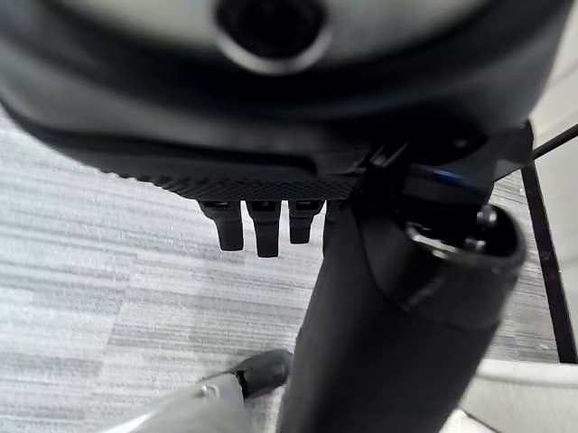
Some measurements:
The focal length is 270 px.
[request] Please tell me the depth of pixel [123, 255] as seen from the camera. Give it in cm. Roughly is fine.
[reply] 52 cm
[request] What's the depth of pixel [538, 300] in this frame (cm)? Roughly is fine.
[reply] 72 cm
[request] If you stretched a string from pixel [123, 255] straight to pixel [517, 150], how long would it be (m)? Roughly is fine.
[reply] 0.61 m
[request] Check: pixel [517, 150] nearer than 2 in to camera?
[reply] no
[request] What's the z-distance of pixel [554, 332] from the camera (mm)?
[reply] 716 mm
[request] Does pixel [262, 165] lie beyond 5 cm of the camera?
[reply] yes
